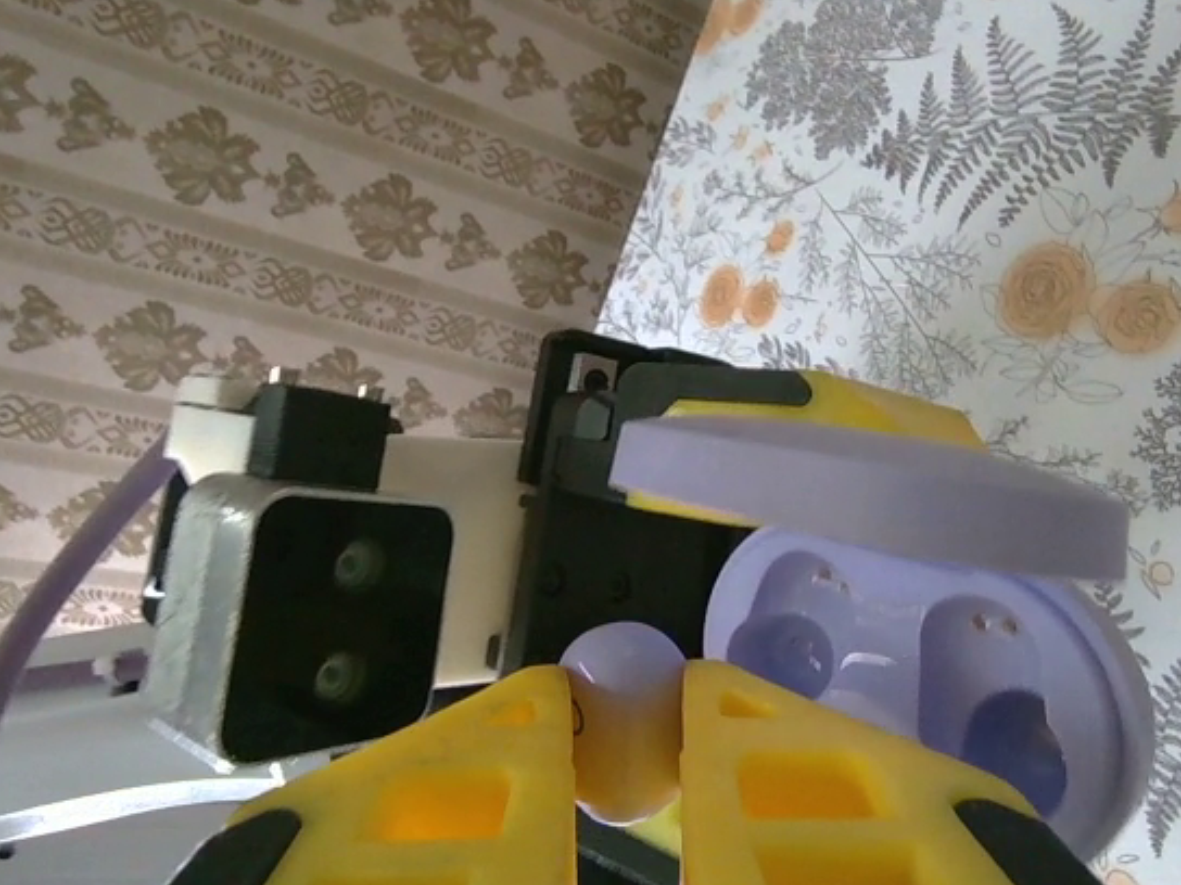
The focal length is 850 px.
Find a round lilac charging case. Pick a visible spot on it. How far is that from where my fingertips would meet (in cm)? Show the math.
Where the fingertips would meet: pixel (624, 710), depth ≈ 9.3 cm
Round lilac charging case: pixel (947, 632), depth ≈ 10.4 cm
Ahead = object depth - fingertip depth = 10.4 - 9.3 = 1.1 cm
Right of the fingertips ≈ 4.0 cm
Down from the fingertips ≈ -0.5 cm
Straight-line distance = √(ahead² + right² + down²) = √(1.1² + 4.0² + (-0.5)²) = 4.2 cm
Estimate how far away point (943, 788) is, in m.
0.065
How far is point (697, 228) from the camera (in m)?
0.564
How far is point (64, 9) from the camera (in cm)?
52.9
